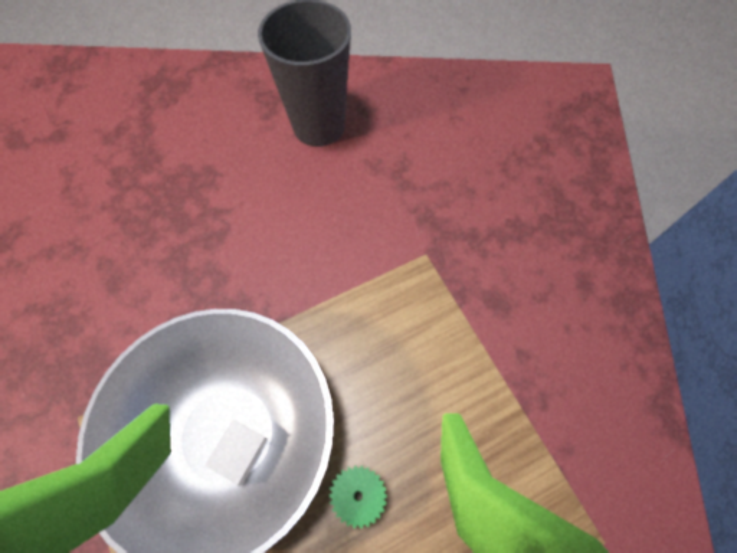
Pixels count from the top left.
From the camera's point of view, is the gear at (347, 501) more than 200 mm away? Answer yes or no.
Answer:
Yes
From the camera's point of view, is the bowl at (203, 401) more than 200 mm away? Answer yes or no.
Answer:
Yes
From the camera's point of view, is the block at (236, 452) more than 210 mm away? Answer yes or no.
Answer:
Yes
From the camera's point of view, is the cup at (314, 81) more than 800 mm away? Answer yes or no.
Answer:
No
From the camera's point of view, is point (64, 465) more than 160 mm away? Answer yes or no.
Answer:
Yes
